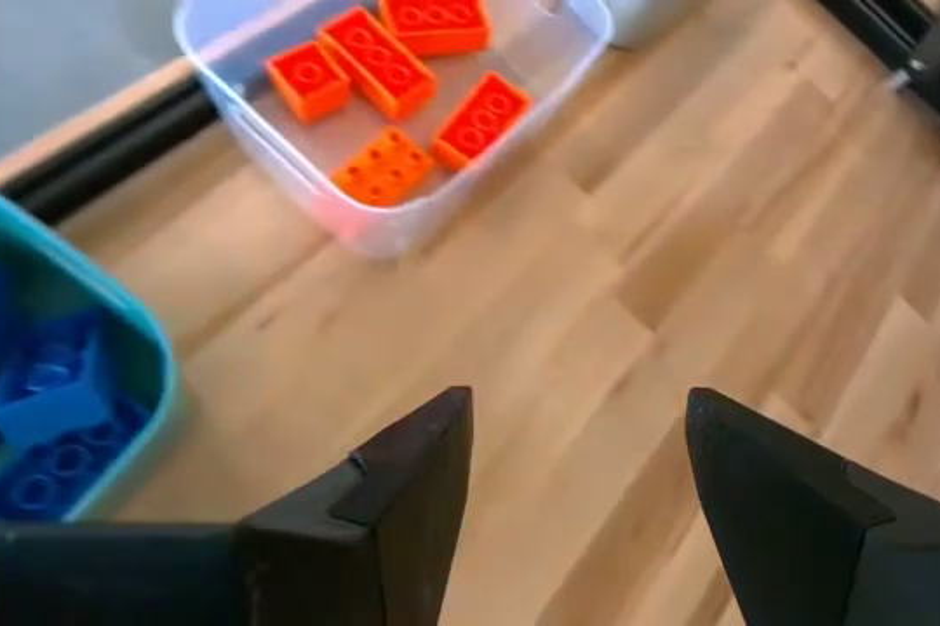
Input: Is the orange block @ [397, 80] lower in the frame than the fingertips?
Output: no
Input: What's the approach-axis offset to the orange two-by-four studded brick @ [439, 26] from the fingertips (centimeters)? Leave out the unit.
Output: 29.9
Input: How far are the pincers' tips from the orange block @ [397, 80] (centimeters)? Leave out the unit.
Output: 29.0
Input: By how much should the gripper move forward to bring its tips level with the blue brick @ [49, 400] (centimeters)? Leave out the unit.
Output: 9.8
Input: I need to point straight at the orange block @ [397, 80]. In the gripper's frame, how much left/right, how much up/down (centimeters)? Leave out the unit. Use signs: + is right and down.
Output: -9.4, -7.4
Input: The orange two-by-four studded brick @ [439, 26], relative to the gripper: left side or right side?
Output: left
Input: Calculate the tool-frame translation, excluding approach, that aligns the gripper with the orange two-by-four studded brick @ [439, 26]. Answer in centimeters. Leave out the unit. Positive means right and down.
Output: -7.4, -10.8
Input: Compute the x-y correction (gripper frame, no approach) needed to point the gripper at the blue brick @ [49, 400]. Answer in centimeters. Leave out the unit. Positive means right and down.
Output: -20.3, 5.0
